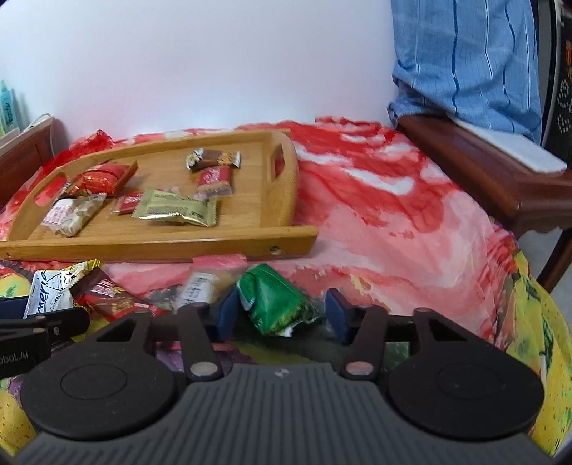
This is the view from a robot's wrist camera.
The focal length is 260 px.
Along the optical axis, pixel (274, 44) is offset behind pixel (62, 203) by 26.7 cm.
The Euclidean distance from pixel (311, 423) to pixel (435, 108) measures 65.0 cm.
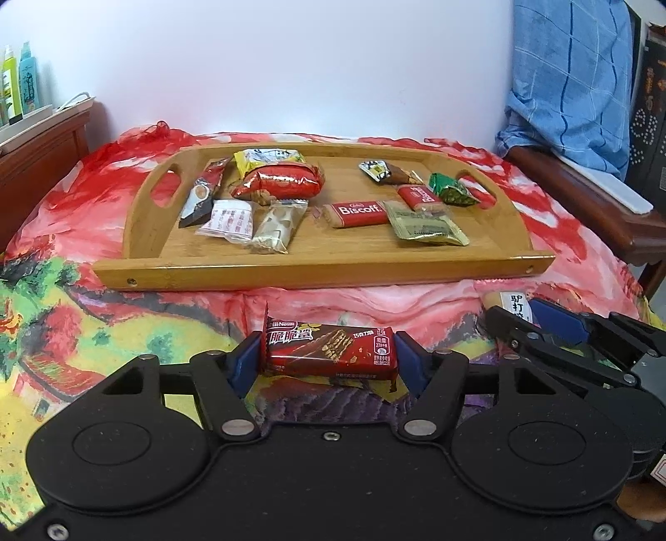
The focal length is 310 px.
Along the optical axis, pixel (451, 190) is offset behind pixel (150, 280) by 11.4 cm.
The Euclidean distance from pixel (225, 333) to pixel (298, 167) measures 16.4 cm.
